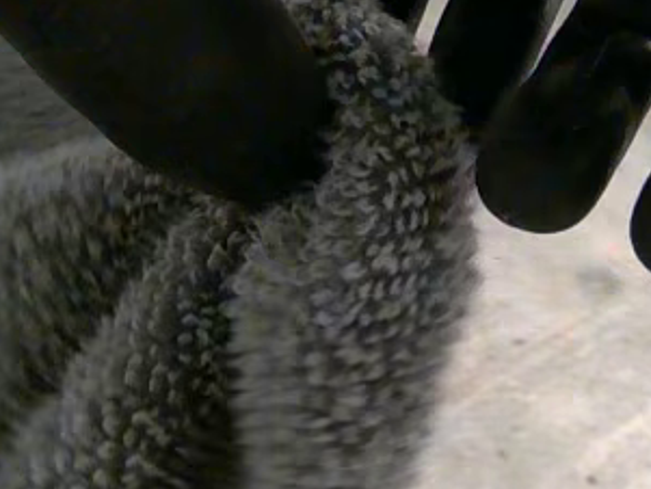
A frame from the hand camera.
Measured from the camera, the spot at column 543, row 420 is 67.6 cm away.
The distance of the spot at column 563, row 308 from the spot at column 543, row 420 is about 12.9 cm.
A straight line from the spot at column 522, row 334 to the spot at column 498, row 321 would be 2.4 cm long.
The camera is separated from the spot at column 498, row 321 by 74.6 cm.
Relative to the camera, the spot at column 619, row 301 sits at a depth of 78.0 cm.
